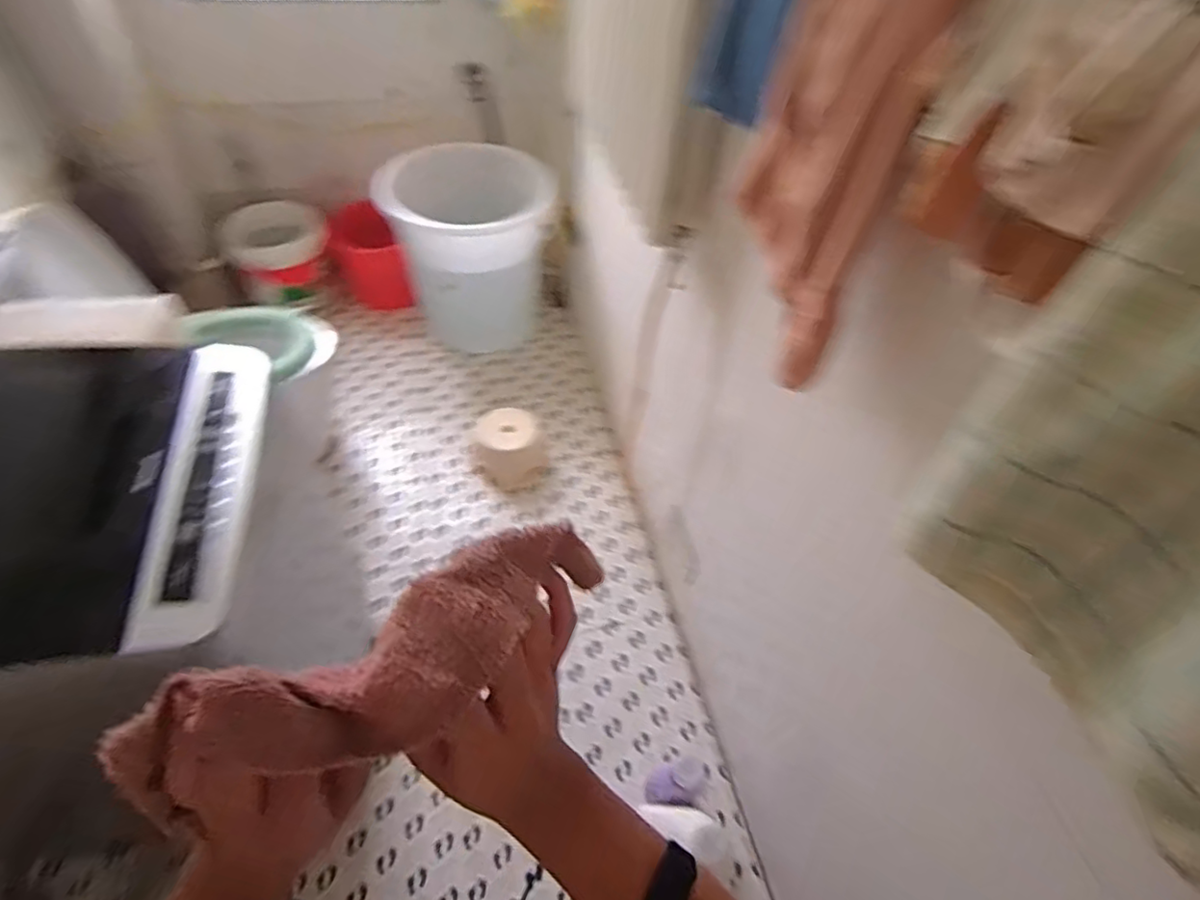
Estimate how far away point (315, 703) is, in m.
0.248
